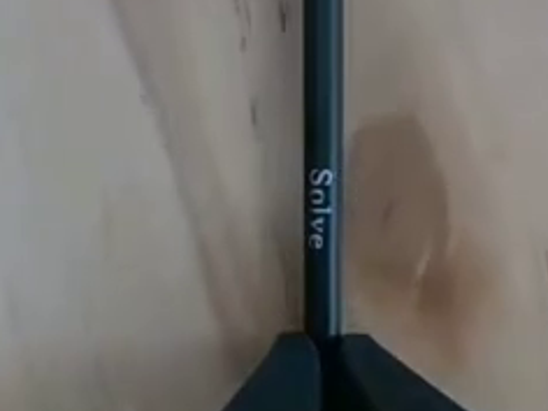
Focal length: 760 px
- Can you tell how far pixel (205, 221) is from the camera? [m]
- Roughly 0.10 metres from the viewpoint.
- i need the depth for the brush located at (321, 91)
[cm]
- Roughly 10 centimetres.
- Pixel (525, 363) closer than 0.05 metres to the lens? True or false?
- false
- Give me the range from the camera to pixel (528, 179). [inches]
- Looks like 4 inches.
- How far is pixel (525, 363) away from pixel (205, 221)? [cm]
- About 4 centimetres apart.
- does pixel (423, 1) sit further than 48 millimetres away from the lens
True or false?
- true
